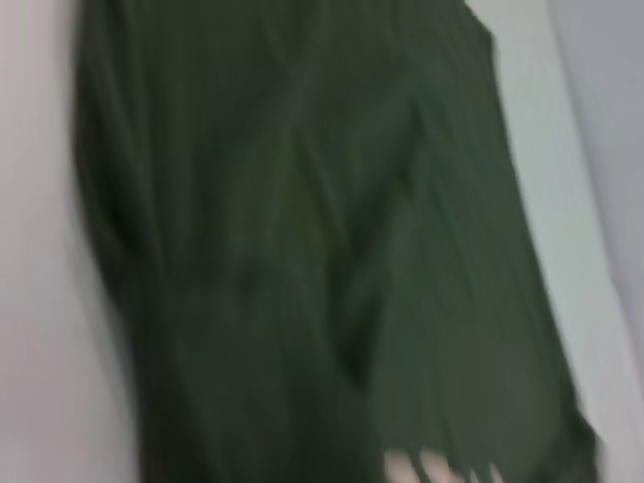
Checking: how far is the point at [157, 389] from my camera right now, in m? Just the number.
0.209
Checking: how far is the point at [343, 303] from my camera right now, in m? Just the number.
0.310
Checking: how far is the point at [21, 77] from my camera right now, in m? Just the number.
0.202
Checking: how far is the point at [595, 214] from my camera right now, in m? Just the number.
0.891
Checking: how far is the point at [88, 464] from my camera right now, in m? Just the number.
0.183
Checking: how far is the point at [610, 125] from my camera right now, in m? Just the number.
1.012
